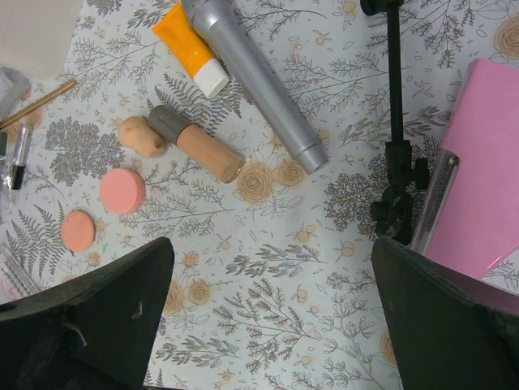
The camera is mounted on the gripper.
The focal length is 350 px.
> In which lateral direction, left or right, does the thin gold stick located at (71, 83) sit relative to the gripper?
Left!
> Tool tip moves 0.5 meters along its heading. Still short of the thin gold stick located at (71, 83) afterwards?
No.
